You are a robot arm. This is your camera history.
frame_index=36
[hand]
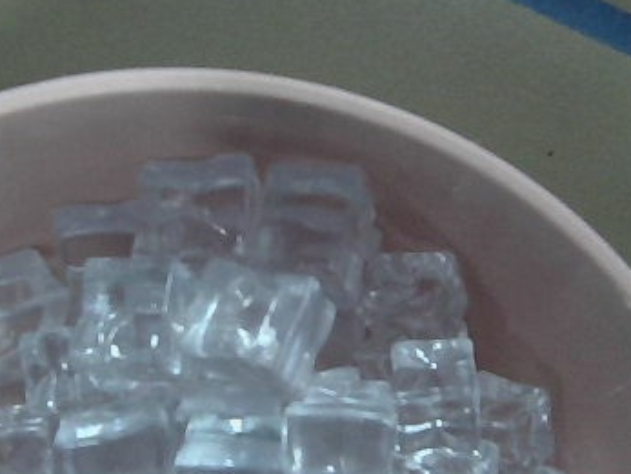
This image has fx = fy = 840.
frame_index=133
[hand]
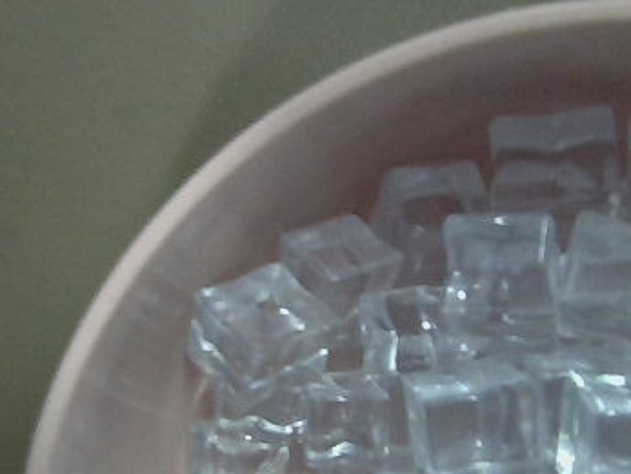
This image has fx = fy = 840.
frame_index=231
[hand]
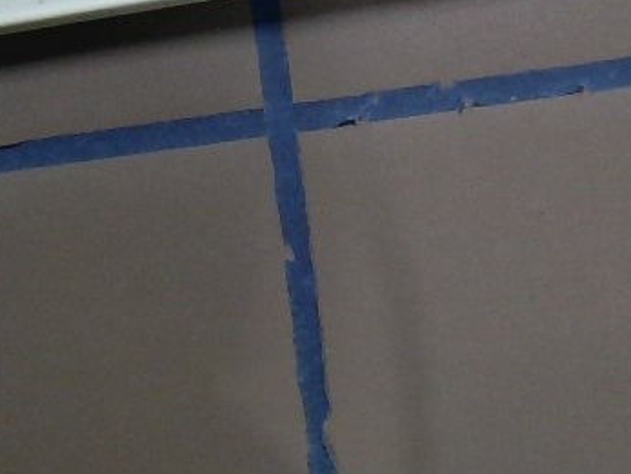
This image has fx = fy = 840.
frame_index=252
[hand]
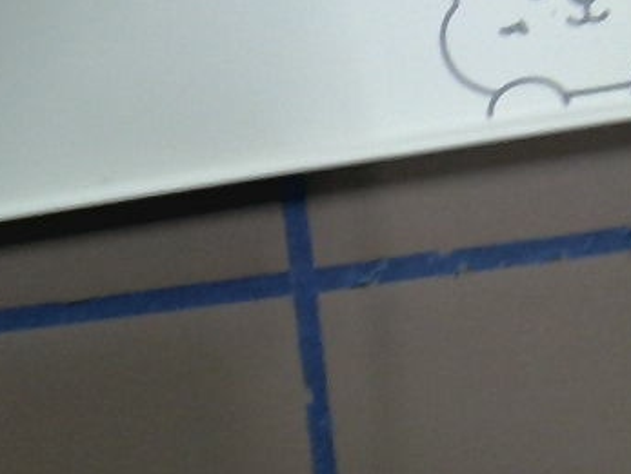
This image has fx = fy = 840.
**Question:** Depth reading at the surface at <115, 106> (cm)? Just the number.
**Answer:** 34.5

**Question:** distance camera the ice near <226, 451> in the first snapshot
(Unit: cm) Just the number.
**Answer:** 16.6

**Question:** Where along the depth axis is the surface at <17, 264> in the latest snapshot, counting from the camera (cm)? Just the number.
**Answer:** 34.1

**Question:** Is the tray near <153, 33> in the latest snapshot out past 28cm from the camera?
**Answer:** yes

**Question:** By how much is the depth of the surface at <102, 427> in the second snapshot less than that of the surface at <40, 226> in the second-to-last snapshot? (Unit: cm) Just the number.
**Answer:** 12.7

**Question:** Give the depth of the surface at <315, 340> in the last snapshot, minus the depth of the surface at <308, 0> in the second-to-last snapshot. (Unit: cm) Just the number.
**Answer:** 4.3

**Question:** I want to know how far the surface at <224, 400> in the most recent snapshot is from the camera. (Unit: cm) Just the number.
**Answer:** 32.8

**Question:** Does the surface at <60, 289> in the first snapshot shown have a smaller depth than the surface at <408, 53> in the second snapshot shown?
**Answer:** no

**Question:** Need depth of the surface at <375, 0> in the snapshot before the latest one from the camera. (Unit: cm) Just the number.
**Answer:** 28.5

